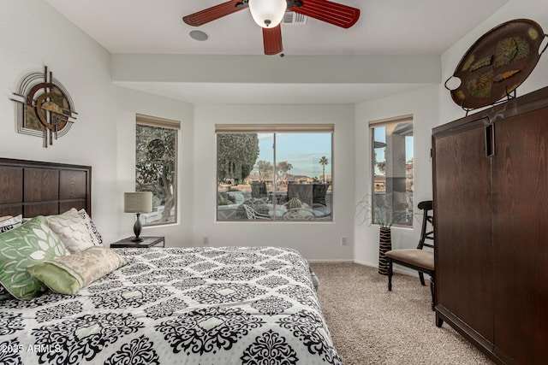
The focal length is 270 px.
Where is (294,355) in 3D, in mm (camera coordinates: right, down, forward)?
(78, 673, 1066)

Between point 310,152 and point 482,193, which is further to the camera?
point 310,152

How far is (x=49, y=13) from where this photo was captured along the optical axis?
7.94ft

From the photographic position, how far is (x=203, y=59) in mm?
3342

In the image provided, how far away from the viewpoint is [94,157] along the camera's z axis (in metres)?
2.99

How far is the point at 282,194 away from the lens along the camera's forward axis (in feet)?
14.3

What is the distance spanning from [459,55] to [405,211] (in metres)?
1.96

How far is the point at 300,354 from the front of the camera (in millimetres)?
1070

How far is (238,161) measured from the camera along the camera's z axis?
14.3 feet

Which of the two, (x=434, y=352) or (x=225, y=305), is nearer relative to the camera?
(x=225, y=305)

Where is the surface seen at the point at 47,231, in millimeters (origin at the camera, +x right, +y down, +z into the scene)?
(-1385, 299, 1677)

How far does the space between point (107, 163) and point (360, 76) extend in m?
3.18

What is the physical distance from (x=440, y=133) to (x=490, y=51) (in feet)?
2.36

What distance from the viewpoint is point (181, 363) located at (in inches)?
40.8

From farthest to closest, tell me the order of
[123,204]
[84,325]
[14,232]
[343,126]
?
[343,126] → [123,204] → [14,232] → [84,325]

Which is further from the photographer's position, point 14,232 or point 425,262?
point 425,262

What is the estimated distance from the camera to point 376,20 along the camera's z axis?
2613 mm

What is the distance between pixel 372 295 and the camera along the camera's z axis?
9.73 ft

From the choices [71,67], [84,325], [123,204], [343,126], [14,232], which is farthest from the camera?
[343,126]

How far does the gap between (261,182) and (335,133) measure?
137cm

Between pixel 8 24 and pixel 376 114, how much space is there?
13.0ft

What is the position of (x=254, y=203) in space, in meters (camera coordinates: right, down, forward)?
(-0.31, 0.34, 4.36)

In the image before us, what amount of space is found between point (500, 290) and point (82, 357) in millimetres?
2223
